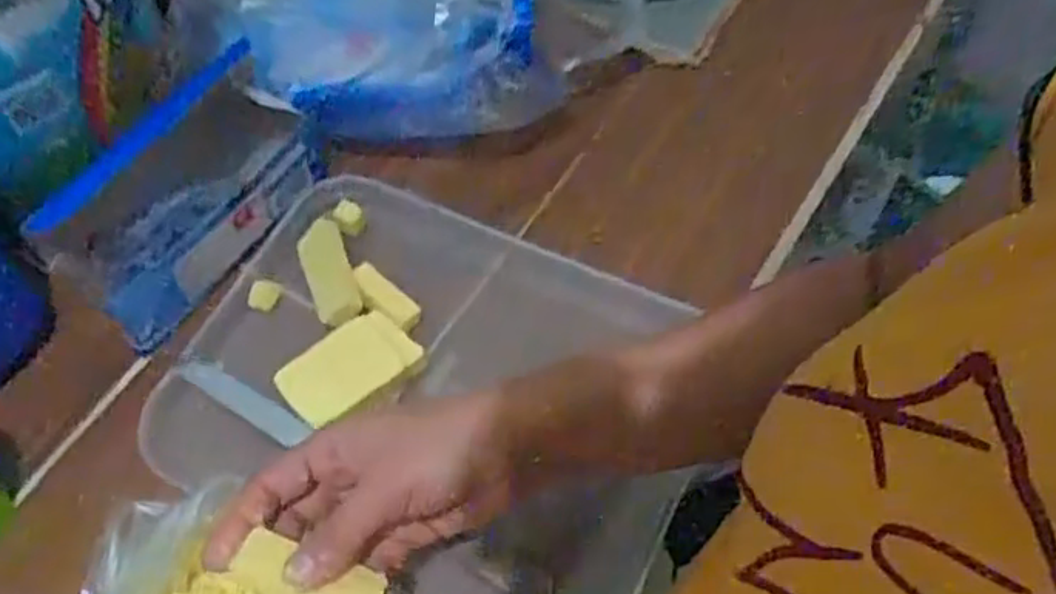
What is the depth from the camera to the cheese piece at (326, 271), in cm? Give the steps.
Opposite edges: (313, 221), (344, 323)
Actual size parallel to the image plane ≈ 6.8 cm
Size in the image = √((344 − 313)² + (323 − 221)²) = 107 px
Focal length ≈ 910 px
Depth = focal length × actual size ÷ size in the image = 910 × 6.8 ÷ 107 = 57.8 cm
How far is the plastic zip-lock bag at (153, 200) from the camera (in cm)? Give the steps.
Opposite edges: (34, 252), (242, 45)
Actual size parallel to the image plane ≈ 18.2 cm
Size in the image = √((242 − 34)² + (252 − 45)²) = 293 px
Depth = focal length × actual size ÷ size in the image = 910 × 18.2 ÷ 293 = 56.5 cm
